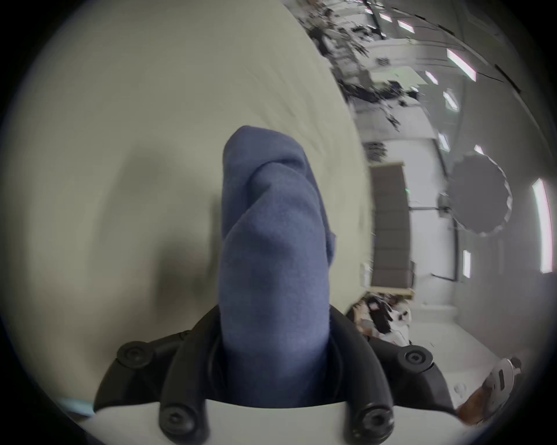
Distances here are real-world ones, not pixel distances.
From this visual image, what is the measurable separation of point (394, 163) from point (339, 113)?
1.09m

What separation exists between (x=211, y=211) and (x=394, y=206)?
1.53 metres

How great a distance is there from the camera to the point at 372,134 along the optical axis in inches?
100.16

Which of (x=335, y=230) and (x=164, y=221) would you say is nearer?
(x=164, y=221)

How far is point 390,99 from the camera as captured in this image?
1647mm

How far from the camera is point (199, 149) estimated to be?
0.13 metres

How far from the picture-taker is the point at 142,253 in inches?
3.55

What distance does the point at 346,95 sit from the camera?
73.98 inches

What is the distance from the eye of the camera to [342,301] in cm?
47.6

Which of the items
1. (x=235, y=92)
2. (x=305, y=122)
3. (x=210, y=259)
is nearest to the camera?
(x=210, y=259)

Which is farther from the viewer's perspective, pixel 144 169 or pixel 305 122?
pixel 305 122

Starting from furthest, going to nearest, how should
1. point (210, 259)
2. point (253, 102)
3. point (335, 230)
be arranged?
point (335, 230)
point (253, 102)
point (210, 259)

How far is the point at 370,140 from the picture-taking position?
2549mm

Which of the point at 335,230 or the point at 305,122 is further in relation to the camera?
the point at 335,230

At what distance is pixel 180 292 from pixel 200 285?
19 millimetres

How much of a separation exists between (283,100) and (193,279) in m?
0.30

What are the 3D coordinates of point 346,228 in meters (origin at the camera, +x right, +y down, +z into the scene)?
(0.210, 0.016, 0.483)

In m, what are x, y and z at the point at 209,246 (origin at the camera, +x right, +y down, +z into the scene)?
(-0.061, 0.021, 0.135)

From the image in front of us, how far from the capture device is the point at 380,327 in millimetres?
309

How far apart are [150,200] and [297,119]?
0.946 ft

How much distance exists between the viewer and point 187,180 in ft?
0.40

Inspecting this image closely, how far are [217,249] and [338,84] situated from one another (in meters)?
2.99

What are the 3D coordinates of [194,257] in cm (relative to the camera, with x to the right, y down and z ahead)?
(-6.9, 2.9, 12.4)
